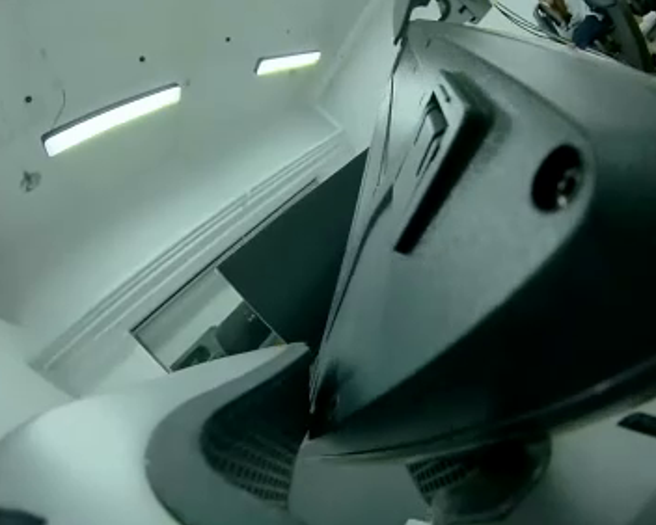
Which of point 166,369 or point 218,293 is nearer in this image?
point 166,369

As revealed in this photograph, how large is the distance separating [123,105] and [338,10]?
148.69 inches

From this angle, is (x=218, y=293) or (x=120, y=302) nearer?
(x=120, y=302)

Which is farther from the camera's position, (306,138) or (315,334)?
(306,138)

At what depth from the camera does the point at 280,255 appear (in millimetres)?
513

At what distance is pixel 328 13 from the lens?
3370 millimetres

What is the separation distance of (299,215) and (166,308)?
3161 mm

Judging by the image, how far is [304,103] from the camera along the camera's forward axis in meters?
4.641

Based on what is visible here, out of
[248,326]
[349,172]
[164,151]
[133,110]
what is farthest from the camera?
[164,151]

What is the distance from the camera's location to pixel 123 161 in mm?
2702

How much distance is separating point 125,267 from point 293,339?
2988mm

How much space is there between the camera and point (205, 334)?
8.270 feet

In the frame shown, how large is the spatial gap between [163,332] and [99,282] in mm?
876

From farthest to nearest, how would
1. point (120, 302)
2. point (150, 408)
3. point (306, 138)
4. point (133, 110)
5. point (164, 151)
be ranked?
point (306, 138), point (164, 151), point (120, 302), point (133, 110), point (150, 408)

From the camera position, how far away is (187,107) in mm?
2934

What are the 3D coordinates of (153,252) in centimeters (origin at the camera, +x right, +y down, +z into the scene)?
(-181.7, -5.4, 271.3)

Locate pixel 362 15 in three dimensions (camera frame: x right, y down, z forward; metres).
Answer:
(0.501, -3.678, 3.206)

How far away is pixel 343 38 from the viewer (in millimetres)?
3671

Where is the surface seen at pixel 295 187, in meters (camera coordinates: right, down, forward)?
(-0.485, -1.098, 3.999)

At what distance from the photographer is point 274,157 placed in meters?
3.954

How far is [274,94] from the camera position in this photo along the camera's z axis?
4080 millimetres

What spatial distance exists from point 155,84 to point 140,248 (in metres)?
1.781

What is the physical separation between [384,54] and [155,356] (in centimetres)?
509.0
